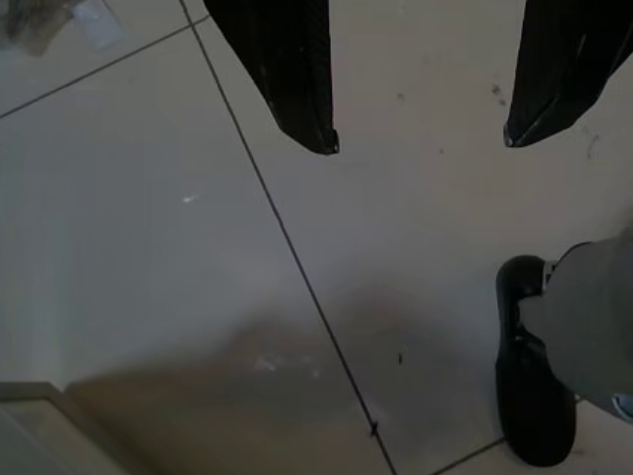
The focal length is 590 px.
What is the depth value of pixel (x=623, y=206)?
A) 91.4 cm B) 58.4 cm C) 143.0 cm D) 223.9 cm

B) 58.4 cm

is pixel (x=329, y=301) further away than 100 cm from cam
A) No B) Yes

A) No

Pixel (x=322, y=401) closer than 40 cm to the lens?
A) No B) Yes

A) No

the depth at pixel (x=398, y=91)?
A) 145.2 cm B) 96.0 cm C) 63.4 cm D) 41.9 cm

C) 63.4 cm

